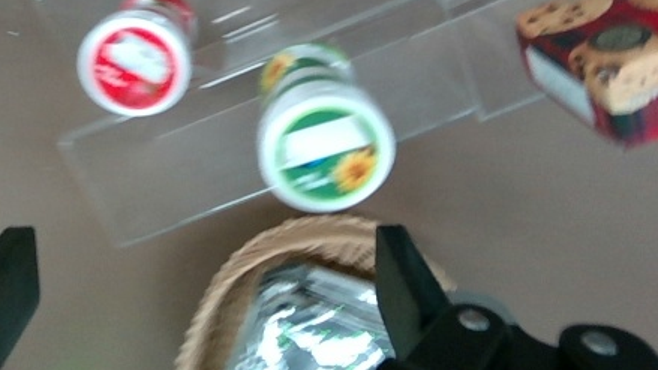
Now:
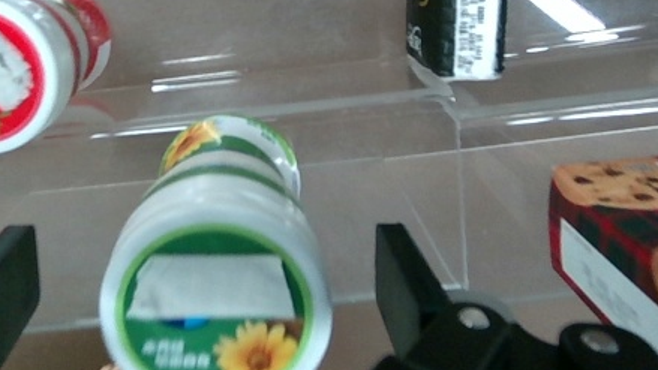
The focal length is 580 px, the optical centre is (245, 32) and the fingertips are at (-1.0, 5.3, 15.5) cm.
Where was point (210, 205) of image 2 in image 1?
[306, 100]
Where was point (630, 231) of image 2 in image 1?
[558, 46]
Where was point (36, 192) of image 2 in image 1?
[185, 128]
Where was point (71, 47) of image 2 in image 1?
[183, 32]
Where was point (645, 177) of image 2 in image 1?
[571, 7]
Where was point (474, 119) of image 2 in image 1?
[455, 0]
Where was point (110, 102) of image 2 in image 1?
[205, 59]
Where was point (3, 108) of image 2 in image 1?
[155, 82]
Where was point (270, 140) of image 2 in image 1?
[326, 52]
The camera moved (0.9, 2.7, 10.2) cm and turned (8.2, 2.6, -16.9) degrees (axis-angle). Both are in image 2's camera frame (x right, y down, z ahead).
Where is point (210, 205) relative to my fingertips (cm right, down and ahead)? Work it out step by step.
In image 1: (306, 100)
Lens distortion: small
Corrected for the turn = (306, 100) rotated by (-8.2, -2.6, 16.9) degrees = (246, 196)
Shift in x = 246 - 210 = 36 px
Pixels from centre = 246 - 245 = 1 px
Depth = (focal length * move right - pixels from centre * move ahead) / shift = (580 * 0.9 - 1 * 10.2) / 36 = (522 - 10.2) / 36 = 511.8 / 36 = 14.2 cm
Right of the camera = (x - centre x) * depth / focal length = (210 - 245) * 14.2 / 580 = -0.9 cm
Down from the camera = (y - centre y) * depth / focal length = (205 - 32) * 14.2 / 580 = 4.2 cm
From the fingertips = (right, down, depth) - fingertips = (-0.9, 4.2, 14.2) - (-1.0, 5.3, 15.5) = (0.1, -1.1, -1.3) cm
Would the fingertips close on that exact spot? maybe
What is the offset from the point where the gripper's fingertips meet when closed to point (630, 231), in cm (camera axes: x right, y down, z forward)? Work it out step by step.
In image 1: (558, 46)
Lens distortion: small
Corrected for the turn = (558, 46) rotated by (-8.2, -2.6, 16.9) degrees = (503, 215)
Shift in x = 503 - 630 = -127 px
Pixels from centre = 503 - 245 = 258 px
Depth = (focal length * move right - pixels from centre * move ahead) / shift = (580 * 0.9 - 258 * 10.2) / (-127) = (522 - 2631.6) / (-127) = -2109.6 / (-127) = 16.6 cm
Right of the camera ~ 11.2 cm
Down from the camera ~ 5.8 cm
From the fingertips = (right, down, depth) - fingertips = (11.2, 5.8, 16.6) - (-1.0, 5.3, 15.5) = (12.2, 0.5, 1.1) cm
Would the fingertips close on that exact spot? no
